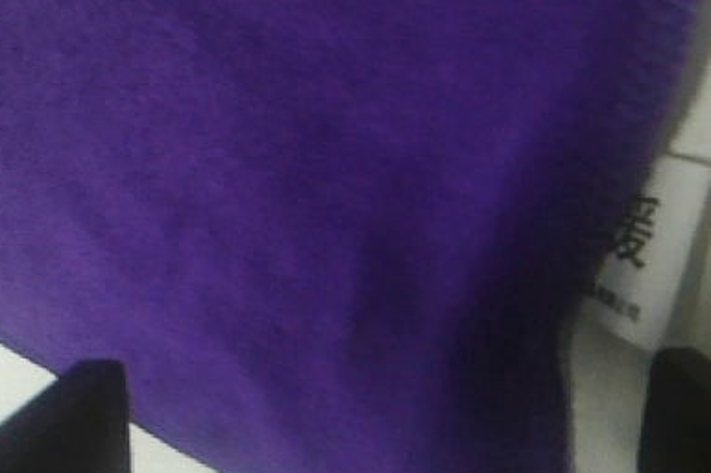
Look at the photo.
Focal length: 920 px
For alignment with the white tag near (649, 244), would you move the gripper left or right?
right
